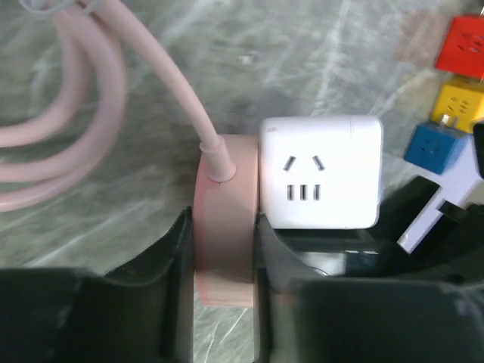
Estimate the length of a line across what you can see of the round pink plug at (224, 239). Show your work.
Physical span ≈ 8.2 cm
Edges: (223, 306), (228, 135)
Span in the image = √((228 − 223)² + (306 − 135)²) = 171 px
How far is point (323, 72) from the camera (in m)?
0.240
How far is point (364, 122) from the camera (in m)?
0.132
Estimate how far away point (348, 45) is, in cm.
24.4
